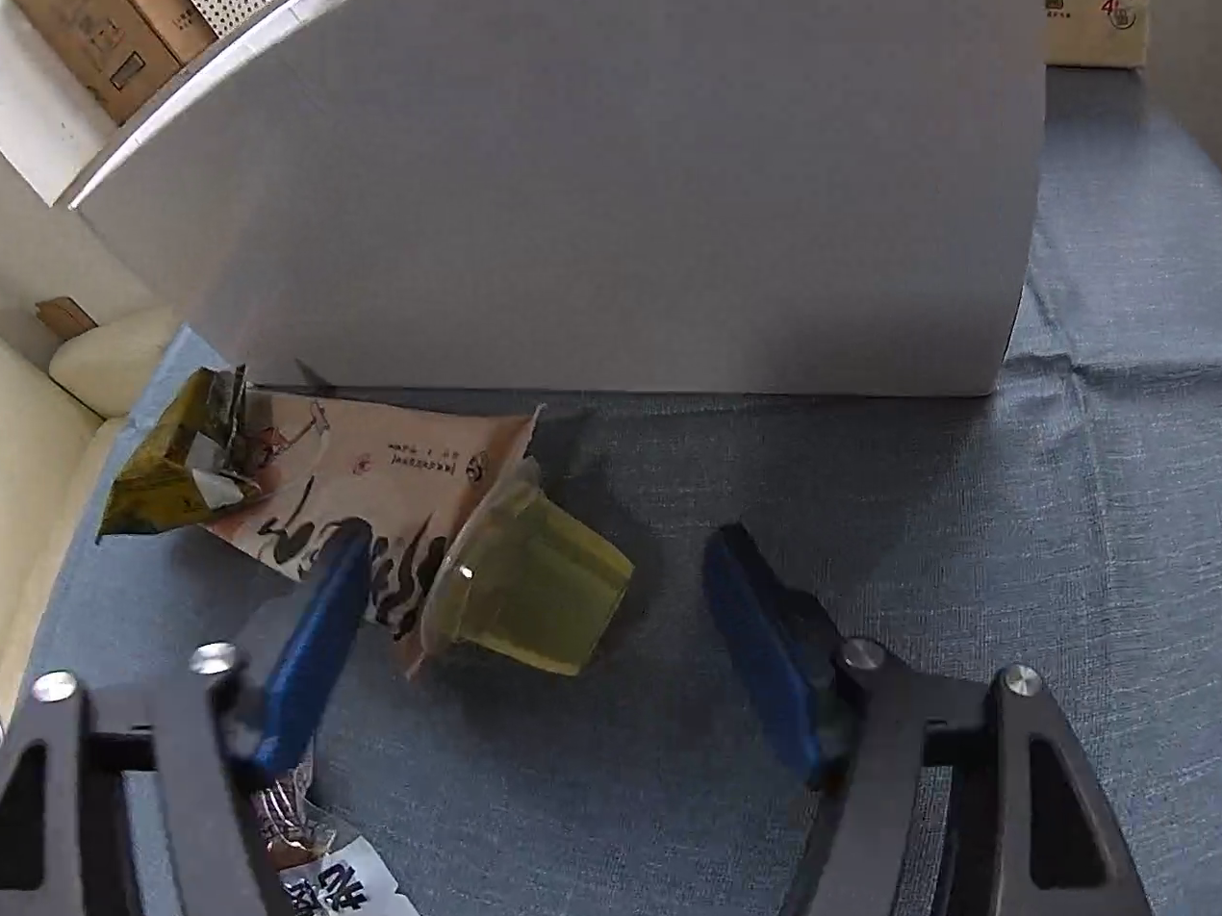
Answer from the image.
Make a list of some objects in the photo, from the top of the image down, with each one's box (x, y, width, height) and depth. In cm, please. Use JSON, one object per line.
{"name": "green snack packet", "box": [99, 367, 164, 170], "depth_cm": 15.3}
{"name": "brown snack packet", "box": [209, 389, 331, 250], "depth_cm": 14.3}

